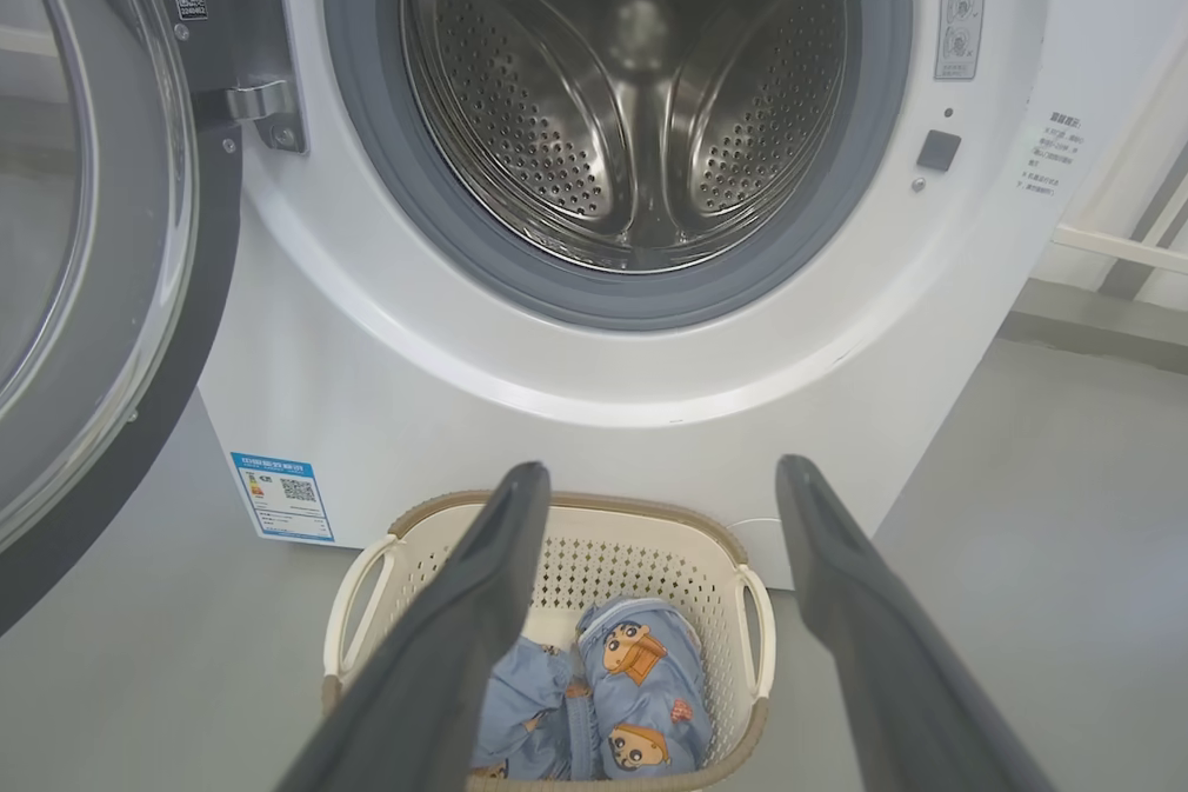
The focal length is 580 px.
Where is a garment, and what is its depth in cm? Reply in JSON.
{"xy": [638, 641], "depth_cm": 43.4}
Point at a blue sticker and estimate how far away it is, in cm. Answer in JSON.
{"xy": [278, 479], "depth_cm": 47.6}
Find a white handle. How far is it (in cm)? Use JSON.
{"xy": [753, 585], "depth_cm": 44.0}
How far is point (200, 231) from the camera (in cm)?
27.5
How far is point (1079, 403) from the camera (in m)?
1.083
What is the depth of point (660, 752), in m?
0.379
